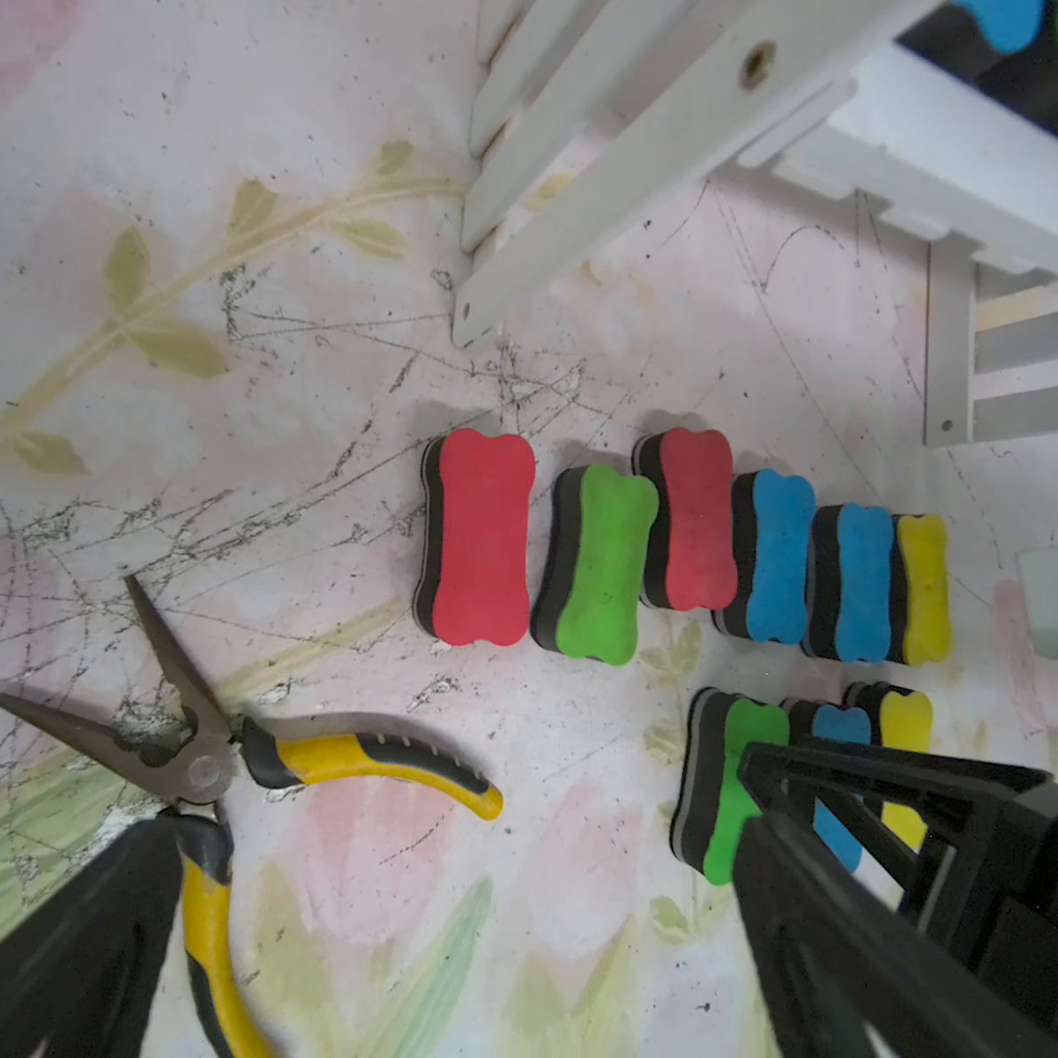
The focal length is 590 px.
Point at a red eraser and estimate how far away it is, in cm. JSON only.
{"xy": [478, 472], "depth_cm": 21.1}
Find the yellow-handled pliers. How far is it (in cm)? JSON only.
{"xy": [183, 777], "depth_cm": 18.0}
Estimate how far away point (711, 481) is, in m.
0.253
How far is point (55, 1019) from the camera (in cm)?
6.9
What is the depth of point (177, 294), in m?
0.194
